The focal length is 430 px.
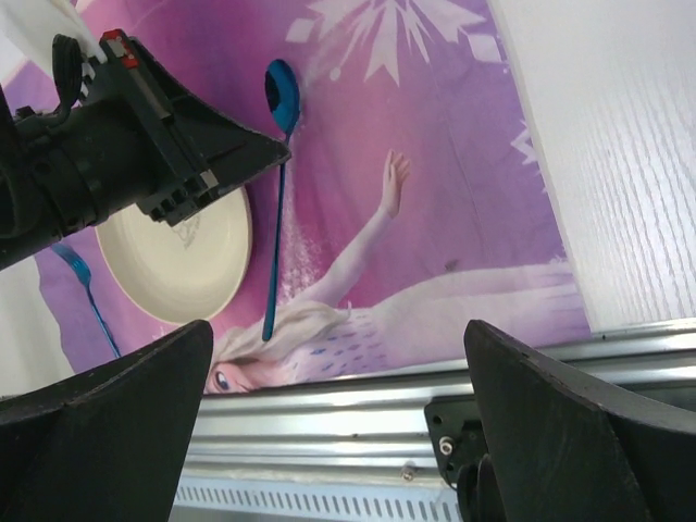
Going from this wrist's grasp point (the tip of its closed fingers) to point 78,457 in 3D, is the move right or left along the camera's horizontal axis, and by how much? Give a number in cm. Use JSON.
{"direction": "left", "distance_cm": 4.3}

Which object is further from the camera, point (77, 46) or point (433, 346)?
point (433, 346)

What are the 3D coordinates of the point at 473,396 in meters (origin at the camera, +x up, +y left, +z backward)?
(-0.100, -0.095, -0.322)

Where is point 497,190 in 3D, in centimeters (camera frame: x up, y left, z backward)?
(5.0, -10.1, -28.6)

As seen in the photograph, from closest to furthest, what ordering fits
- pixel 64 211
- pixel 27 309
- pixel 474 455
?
pixel 64 211 < pixel 474 455 < pixel 27 309

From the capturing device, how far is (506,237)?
290 mm

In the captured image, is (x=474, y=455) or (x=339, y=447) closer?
(x=474, y=455)

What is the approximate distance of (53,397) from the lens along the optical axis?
0.08 meters

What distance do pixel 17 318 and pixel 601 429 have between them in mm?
714

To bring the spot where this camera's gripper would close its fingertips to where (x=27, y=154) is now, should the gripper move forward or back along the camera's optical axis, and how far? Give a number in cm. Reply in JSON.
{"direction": "forward", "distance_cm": 4.6}

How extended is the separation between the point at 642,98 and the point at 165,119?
0.889ft

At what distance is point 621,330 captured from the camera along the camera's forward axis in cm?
27.3

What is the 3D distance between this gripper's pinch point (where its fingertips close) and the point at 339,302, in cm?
21.0

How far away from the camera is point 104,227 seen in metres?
0.44

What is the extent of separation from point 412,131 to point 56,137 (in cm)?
21.5

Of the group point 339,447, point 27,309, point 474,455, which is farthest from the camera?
point 27,309

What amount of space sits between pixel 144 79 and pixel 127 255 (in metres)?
0.26

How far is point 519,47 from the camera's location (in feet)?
0.87

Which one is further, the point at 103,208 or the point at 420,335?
the point at 420,335

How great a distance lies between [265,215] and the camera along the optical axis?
1.214ft

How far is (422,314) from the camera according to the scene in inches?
12.91

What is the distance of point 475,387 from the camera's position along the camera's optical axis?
0.14 m

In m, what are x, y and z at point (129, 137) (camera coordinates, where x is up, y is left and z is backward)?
(0.067, 0.116, -0.224)

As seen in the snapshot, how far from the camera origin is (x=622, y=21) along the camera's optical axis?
0.24m

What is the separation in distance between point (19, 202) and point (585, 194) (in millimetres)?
308

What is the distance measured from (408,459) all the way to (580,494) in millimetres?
310

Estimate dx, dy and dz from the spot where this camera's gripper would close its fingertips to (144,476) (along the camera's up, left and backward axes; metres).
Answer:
(-0.029, 0.044, 0.051)
